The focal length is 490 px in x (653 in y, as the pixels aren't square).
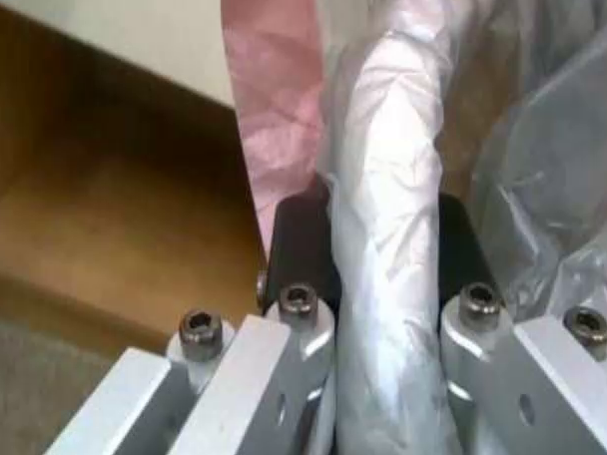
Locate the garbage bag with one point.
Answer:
(391, 148)

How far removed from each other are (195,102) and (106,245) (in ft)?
0.788

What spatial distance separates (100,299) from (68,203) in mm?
113

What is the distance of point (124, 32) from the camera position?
0.353 metres

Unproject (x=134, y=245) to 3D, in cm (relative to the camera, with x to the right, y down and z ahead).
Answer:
(-19.0, 1.5, 55.4)

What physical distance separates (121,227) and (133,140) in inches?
5.32

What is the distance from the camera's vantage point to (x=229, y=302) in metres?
0.551

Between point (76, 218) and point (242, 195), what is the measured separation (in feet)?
0.681

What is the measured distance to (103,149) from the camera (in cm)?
63.0

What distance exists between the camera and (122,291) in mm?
515

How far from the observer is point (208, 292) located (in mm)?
550

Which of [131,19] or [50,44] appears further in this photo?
[50,44]

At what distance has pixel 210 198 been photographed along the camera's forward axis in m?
0.643

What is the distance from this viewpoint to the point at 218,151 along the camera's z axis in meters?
0.709

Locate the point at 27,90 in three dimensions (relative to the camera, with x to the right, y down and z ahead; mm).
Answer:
(-296, -110, 519)

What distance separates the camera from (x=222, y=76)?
365 mm

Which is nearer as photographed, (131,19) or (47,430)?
(131,19)
